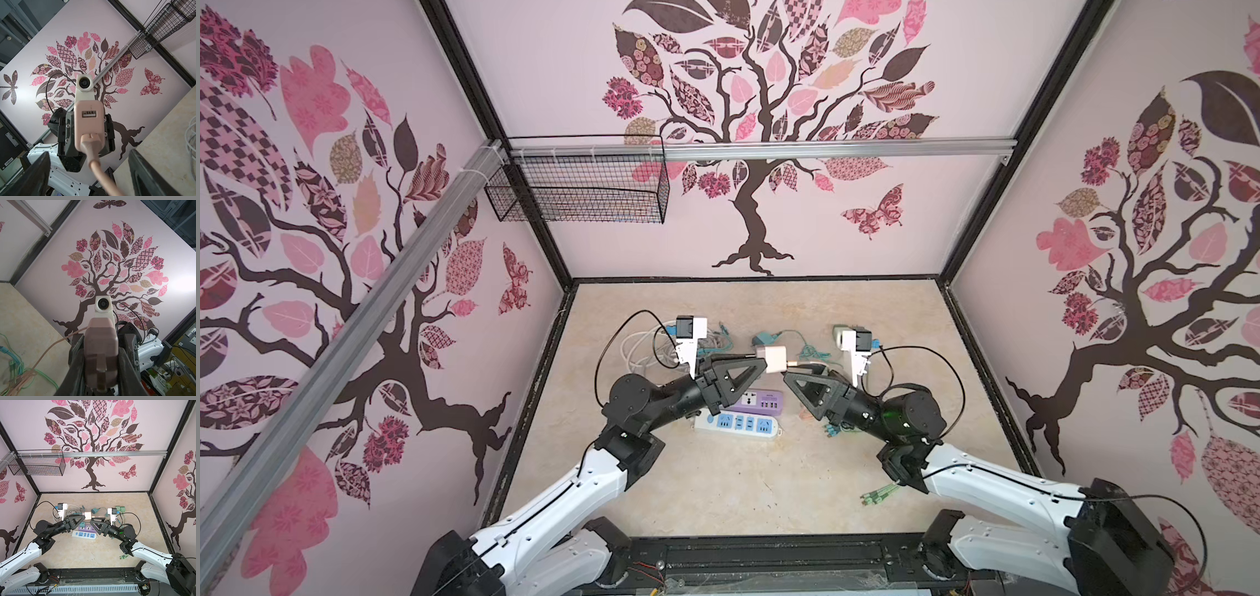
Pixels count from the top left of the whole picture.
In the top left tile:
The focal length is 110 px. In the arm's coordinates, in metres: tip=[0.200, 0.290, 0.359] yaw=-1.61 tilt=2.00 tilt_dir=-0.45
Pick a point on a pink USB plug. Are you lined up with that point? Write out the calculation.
Pink USB plug: at (90, 140)
Going straight down, the gripper lands at: (88, 155)
Gap right in the picture ≈ 0.010 m
Gap up in the picture ≈ -0.010 m (measured parallel to the ground, though from here the point appears above the landing spot)
Picture right, in the arm's axes = (cos(yaw), sin(yaw)) = (cos(-1.61), sin(-1.61)) = (-0.039, -0.999)
Picture up, in the arm's axes = (-sin(yaw), cos(yaw)) = (0.999, -0.039)
Move = gap right · picture right + gap up · picture up = 0.010 · (-0.039, -0.999) + (-0.010) · (0.999, -0.039) = (-0.010, -0.010) m
New position = tip + move = (0.200, 0.290) + (-0.010, -0.010) = (0.190, 0.280) m
Length of the move = √((-0.010)² + (-0.010)²) = 0.014 m
Lined up (within 0.02 m)? 0.014 < 0.02, so yes
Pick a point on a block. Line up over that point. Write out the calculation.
Block: at (89, 122)
Going straight down, the gripper lands at: (88, 155)
Gap right in the picture ≈ 0.018 m
Gap up in the picture ≈ -0.005 m (measured parallel to the ground, though from here the point appears above the landing spot)
Picture right, in the arm's axes = (cos(yaw), sin(yaw)) = (cos(-1.61), sin(-1.61)) = (-0.039, -0.999)
Picture up, in the arm's axes = (-sin(yaw), cos(yaw)) = (0.999, -0.039)
Move = gap right · picture right + gap up · picture up = 0.018 · (-0.039, -0.999) + (-0.005) · (0.999, -0.039) = (-0.006, -0.018) m
New position = tip + move = (0.200, 0.290) + (-0.006, -0.018) = (0.194, 0.272) m
Length of the move = √((-0.006)² + (-0.018)²) = 0.019 m
Already lined up (within 0.02 m)? 0.019 < 0.02, so yes
